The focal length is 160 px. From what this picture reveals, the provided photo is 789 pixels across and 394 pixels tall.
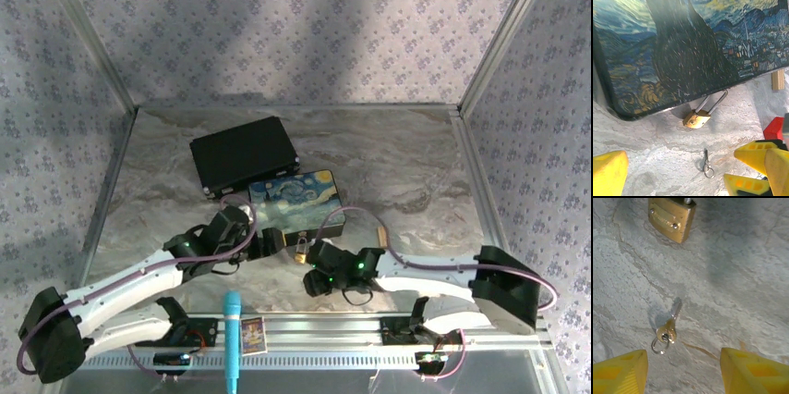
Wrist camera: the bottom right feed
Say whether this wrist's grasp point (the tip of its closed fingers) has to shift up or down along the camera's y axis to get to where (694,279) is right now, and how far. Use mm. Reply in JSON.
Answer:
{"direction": "up", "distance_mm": 47}

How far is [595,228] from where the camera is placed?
12.7 cm

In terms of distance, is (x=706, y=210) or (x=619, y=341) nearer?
(x=706, y=210)

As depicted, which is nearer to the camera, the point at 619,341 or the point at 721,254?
the point at 721,254

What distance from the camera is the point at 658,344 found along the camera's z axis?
12.4 centimetres

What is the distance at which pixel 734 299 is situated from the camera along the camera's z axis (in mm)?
107

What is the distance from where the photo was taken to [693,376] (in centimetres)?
12.1

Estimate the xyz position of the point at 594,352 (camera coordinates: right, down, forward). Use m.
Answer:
(-0.089, 0.052, 0.142)

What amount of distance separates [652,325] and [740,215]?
0.099 m

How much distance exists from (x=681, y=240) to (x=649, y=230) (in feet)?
0.102

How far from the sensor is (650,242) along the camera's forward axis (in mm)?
117

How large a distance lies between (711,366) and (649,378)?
0.178 ft

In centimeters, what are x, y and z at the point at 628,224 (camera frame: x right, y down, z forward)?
(-4.8, -5.5, 11.9)

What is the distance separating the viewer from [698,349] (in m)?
0.117

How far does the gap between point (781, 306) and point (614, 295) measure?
12.3cm

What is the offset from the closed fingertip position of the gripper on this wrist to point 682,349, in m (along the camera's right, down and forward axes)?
(-0.003, 0.005, 0.027)

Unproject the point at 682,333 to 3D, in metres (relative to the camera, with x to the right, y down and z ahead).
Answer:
(-0.006, 0.028, 0.119)

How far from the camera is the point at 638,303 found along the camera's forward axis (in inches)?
4.92

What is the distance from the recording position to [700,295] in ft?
0.369

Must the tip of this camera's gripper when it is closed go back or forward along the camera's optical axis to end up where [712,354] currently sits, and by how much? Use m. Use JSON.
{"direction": "forward", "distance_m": 0.022}

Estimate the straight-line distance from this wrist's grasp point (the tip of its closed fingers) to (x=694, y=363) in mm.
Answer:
31

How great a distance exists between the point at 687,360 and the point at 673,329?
0.085ft

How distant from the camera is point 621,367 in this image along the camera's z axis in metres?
0.069

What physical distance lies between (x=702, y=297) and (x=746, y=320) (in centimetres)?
3.2
